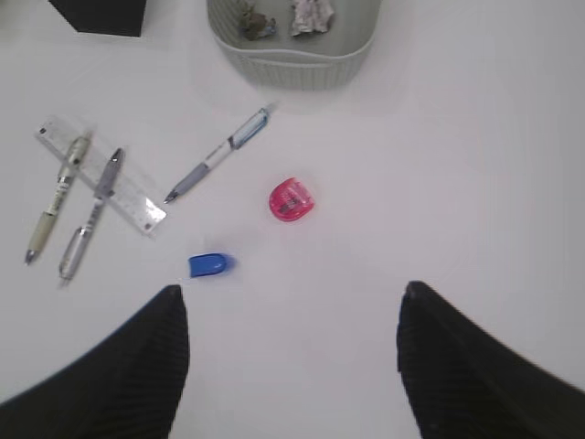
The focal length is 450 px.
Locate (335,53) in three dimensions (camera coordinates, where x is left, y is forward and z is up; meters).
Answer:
(-0.044, 0.476, 0.157)

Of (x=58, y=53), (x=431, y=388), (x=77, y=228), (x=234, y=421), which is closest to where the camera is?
(x=431, y=388)

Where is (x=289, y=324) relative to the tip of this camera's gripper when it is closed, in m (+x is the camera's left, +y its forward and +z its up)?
(0.003, 0.306, -0.091)

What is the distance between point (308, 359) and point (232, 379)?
0.240 feet

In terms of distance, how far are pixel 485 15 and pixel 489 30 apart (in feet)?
0.06

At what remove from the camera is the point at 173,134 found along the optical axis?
1.539 feet

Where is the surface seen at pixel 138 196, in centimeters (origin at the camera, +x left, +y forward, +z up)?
(15.8, 45.7, 0.6)

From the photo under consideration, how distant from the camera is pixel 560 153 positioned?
44.5cm

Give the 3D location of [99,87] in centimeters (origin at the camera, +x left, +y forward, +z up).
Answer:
(20.8, 48.3, 12.3)

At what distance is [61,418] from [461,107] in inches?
18.24

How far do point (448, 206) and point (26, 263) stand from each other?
0.42m

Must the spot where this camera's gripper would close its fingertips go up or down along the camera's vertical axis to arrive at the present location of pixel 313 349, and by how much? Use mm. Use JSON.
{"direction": "down", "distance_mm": 113}

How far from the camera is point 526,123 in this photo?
453 millimetres

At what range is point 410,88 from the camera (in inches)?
18.39

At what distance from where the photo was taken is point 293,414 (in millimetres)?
413

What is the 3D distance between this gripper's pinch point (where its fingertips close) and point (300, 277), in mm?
318

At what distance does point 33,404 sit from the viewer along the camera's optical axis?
0.222ft

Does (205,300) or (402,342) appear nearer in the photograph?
(402,342)

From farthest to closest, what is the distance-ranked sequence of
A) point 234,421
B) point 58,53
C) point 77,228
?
1. point 58,53
2. point 77,228
3. point 234,421

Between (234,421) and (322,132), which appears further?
(322,132)

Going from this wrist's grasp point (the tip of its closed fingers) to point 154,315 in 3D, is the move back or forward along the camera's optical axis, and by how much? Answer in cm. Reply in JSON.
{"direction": "back", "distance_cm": 2.3}

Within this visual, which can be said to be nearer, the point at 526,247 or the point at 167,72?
the point at 526,247

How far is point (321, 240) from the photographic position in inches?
17.36

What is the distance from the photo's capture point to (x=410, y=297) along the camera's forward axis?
107 millimetres

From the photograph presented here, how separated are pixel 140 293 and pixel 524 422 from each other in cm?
42.5

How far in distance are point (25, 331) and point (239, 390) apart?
218 mm

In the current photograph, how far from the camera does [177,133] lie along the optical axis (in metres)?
0.47
